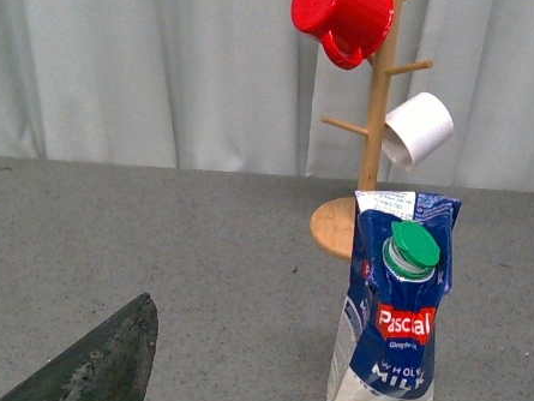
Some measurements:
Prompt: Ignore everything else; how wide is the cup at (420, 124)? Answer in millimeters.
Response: About 85 mm.

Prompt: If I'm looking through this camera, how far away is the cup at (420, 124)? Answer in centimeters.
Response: About 52.6 cm.

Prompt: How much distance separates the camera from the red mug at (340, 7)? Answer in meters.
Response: About 0.408 m.

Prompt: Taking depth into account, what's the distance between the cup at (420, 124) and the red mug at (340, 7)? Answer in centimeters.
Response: About 17.0 cm.

